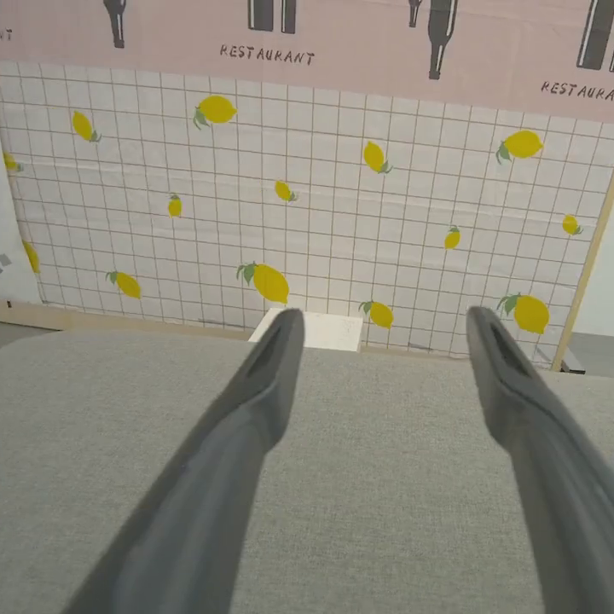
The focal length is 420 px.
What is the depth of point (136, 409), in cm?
32.8
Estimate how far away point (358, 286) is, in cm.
94.3
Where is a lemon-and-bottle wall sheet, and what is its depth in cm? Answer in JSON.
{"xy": [341, 231], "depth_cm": 89.2}
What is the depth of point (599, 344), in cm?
117.0
